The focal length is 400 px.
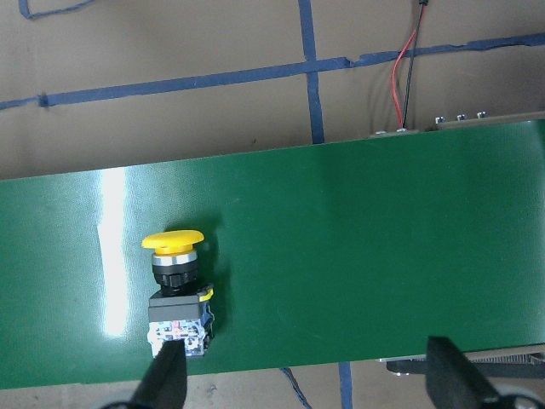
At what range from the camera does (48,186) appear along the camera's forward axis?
0.279m

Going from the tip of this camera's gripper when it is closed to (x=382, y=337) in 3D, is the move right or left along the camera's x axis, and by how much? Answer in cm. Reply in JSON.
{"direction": "right", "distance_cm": 6.2}

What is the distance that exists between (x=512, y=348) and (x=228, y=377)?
0.736 feet

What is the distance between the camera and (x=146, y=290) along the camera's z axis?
0.914 ft

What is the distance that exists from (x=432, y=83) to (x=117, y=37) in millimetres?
273

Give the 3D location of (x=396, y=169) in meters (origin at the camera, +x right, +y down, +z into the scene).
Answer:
(0.083, -0.024, 0.268)

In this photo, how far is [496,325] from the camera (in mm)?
268

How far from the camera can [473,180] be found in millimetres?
267

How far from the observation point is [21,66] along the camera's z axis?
34.8cm

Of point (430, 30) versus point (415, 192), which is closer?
point (415, 192)

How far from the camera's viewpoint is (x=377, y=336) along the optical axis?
27.1cm

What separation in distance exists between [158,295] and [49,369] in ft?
0.346

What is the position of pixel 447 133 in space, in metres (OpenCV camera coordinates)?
(0.116, -0.048, 0.265)

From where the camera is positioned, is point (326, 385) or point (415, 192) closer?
point (415, 192)

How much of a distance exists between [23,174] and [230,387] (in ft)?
0.865

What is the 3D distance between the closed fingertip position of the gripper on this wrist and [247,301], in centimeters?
12.0

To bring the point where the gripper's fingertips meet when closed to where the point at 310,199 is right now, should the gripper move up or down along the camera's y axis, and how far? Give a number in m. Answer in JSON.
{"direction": "up", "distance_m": 0.061}

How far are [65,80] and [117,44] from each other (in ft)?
0.185

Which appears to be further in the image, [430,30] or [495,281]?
[430,30]

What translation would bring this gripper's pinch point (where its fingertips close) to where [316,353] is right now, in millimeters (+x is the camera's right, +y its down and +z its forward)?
(17, 45, 113)

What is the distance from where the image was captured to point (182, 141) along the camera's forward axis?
1.127 feet

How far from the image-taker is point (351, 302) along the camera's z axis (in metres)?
0.273

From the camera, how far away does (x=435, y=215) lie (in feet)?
0.884

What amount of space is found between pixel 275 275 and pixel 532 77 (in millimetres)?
271

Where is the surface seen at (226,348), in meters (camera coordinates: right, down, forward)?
(-0.033, 0.100, 0.276)
